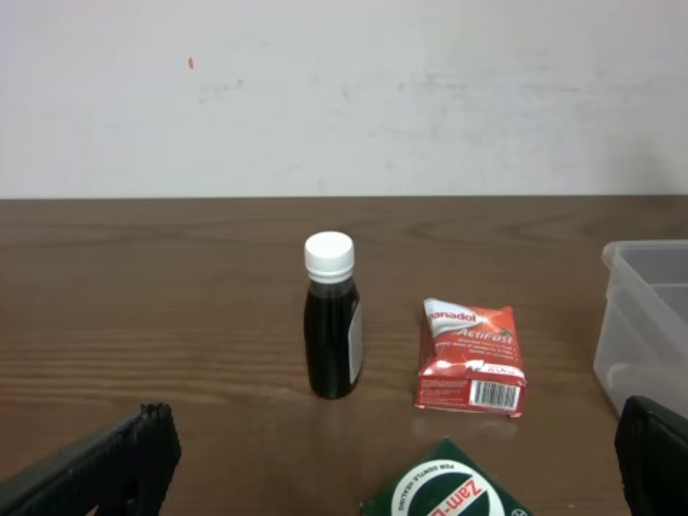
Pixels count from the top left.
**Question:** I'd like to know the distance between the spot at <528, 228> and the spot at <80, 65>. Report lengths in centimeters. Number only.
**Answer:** 54.6

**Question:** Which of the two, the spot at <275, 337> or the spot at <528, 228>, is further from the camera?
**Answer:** spot at <528, 228>

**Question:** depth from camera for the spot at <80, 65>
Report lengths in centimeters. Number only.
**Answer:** 55.4

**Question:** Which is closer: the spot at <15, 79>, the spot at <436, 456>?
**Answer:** spot at <436, 456>

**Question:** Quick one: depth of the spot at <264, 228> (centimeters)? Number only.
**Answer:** 55.6

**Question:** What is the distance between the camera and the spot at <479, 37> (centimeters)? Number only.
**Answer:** 50.8

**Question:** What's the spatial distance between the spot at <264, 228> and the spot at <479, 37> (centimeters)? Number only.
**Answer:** 32.6

